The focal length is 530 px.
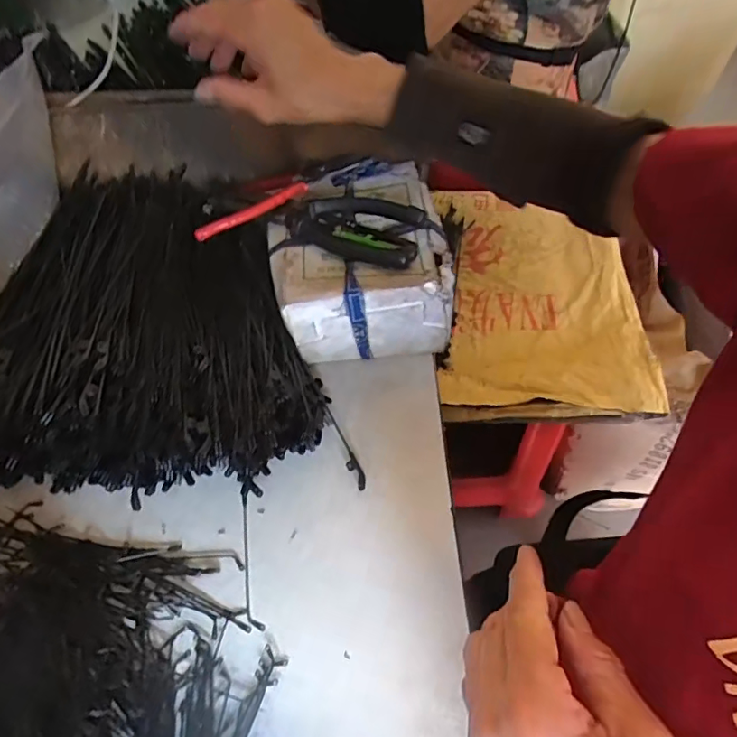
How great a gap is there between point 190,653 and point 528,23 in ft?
2.749

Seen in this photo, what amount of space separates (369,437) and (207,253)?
185 mm

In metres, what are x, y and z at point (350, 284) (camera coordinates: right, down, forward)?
(-0.012, -0.058, 0.362)

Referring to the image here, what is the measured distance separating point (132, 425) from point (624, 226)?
14.28 inches

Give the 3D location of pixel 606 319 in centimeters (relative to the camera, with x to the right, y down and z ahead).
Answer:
(32.0, -6.6, 70.6)

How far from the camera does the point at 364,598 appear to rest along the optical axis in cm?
33.3

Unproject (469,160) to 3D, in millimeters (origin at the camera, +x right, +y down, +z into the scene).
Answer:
(73, -152, 383)

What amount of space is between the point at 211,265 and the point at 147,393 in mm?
107

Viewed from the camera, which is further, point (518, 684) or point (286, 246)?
point (286, 246)

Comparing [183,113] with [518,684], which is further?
[183,113]

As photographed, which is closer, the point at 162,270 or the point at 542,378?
the point at 162,270

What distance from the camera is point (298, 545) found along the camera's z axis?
350 mm

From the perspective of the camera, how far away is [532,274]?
0.728 m

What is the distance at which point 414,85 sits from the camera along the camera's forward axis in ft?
1.148

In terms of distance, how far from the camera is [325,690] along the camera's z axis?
308 mm

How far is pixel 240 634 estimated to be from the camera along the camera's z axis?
32.3 cm

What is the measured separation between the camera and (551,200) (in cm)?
38.1

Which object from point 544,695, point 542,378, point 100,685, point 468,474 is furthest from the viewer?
point 468,474

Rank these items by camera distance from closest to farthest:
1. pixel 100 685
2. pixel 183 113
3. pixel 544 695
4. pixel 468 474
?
pixel 544 695
pixel 100 685
pixel 183 113
pixel 468 474

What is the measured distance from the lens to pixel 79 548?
1.137ft

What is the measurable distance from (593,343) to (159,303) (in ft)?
1.735

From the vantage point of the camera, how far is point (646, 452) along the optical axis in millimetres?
827

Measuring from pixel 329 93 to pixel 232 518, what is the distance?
30.1 cm
